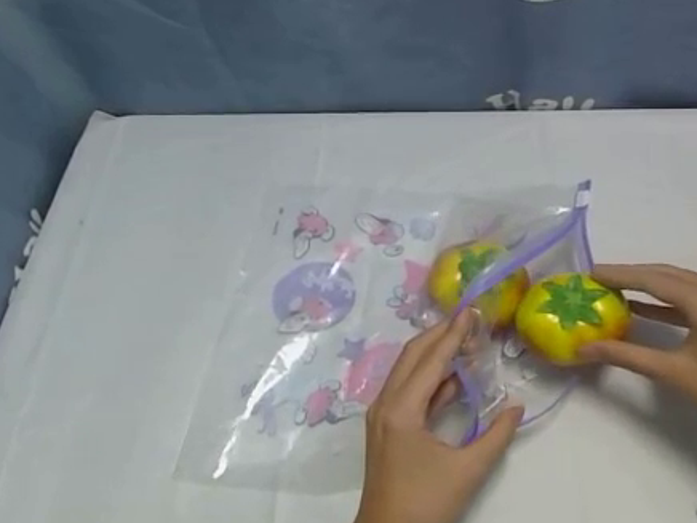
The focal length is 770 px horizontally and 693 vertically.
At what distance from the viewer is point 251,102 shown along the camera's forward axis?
2.295 ft

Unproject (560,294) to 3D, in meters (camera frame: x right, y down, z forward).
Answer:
(0.137, 0.024, 0.494)

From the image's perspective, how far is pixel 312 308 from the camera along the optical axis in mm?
611

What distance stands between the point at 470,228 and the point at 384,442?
0.723 ft

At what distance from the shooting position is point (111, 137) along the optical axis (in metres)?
0.747

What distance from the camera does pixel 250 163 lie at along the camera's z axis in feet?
2.277

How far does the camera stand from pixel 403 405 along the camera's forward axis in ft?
1.512

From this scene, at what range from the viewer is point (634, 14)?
0.562 metres

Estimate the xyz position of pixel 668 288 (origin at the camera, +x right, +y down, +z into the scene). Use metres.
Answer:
(0.188, 0.018, 0.441)

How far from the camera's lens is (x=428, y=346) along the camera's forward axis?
0.481m

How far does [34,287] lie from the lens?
26.42 inches

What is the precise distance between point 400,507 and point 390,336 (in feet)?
0.545

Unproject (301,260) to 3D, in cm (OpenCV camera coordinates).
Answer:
(-3.7, -0.2, 63.5)

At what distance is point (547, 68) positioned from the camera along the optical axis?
2.028 ft
